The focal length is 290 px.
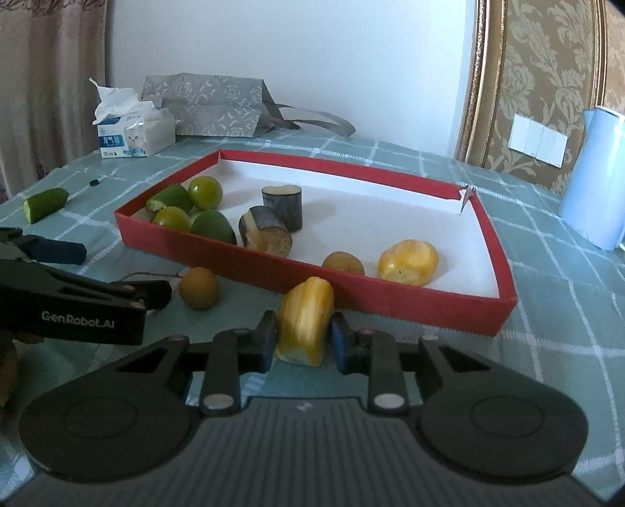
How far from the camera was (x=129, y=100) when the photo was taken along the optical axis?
0.41 meters

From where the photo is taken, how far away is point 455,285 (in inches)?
8.33

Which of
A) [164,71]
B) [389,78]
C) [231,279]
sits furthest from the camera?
[164,71]

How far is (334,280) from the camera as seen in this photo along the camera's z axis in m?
0.17

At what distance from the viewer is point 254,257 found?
0.18 metres

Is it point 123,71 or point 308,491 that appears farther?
point 123,71

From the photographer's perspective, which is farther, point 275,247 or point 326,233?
point 326,233

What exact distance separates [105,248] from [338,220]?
0.747ft

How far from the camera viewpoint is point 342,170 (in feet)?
1.09

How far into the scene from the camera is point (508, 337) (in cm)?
16.7

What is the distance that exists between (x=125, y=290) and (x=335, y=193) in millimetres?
252

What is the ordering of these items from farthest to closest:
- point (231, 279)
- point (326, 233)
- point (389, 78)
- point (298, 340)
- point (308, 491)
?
point (389, 78) > point (326, 233) > point (231, 279) > point (298, 340) > point (308, 491)

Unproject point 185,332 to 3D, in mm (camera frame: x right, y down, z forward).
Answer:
(-73, 53, 164)

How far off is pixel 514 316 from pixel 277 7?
882mm

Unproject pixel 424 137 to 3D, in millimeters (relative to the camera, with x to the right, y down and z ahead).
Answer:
(326, -299, 704)

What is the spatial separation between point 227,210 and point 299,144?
0.28m

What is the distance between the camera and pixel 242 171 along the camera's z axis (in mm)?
364

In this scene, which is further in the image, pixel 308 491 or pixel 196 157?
pixel 196 157

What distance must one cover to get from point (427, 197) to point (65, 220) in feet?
1.43

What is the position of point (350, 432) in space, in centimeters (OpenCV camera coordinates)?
(0.9, 3.6, 4.8)

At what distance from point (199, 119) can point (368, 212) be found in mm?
410

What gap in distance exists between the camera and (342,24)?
0.60m

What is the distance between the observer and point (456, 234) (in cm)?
27.5
